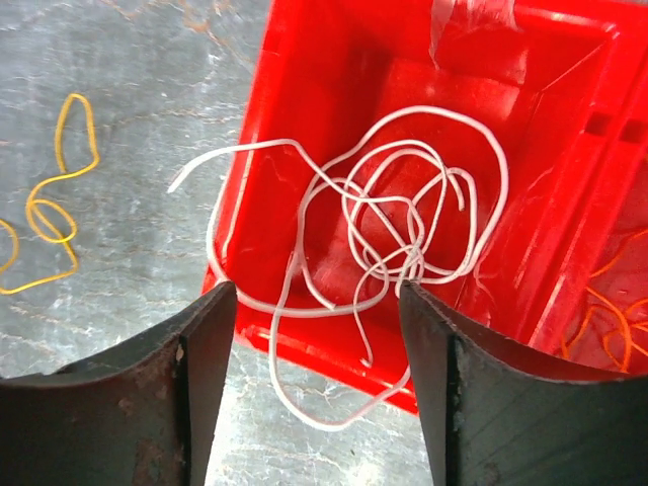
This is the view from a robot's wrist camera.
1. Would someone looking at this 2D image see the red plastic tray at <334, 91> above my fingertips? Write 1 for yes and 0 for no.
1
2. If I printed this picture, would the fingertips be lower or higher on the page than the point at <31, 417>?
higher
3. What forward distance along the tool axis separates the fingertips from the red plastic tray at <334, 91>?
103 millimeters
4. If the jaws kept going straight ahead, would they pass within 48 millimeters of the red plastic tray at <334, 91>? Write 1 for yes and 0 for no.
1
